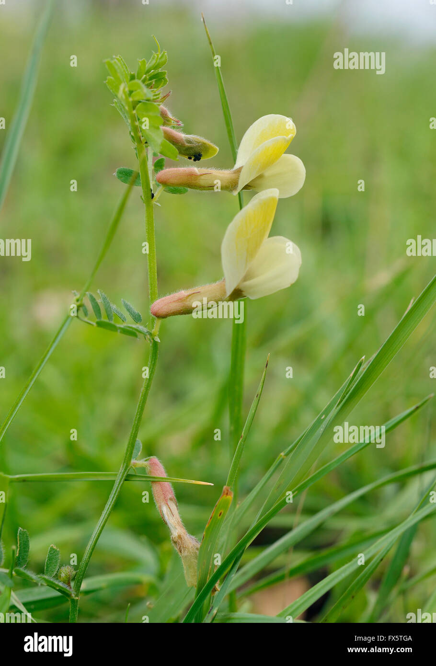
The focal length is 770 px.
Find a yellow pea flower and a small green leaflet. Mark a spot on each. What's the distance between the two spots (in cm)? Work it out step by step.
Yellow pea flower: at (243, 261), depth ~ 12.6 cm
Small green leaflet: at (22, 548), depth ~ 13.3 cm
Difference in the image plane ~ 6.1 cm
Depth difference = 13.3 - 12.6 = 0.7 cm
Total distance = sqrt(difference in the image plane**2 + depth difference**2) = sqrt(6.1**2 + 0.7**2) = 6.1 cm
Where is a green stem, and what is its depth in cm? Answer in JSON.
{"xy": [154, 361], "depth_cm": 12.6}
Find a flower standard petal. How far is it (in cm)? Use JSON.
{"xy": [246, 235], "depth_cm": 12.3}
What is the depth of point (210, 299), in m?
0.132
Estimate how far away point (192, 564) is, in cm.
13.3
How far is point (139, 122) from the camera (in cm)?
12.2
